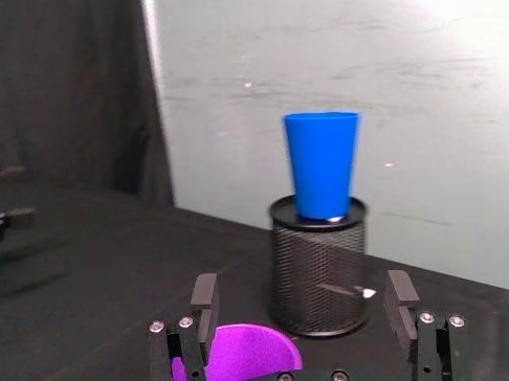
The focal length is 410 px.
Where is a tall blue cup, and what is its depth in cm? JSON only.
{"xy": [319, 137], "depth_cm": 31.1}
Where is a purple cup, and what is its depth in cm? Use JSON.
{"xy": [247, 351], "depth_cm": 22.3}
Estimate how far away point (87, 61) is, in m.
0.915
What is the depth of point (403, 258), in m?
0.742
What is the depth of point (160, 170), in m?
1.098
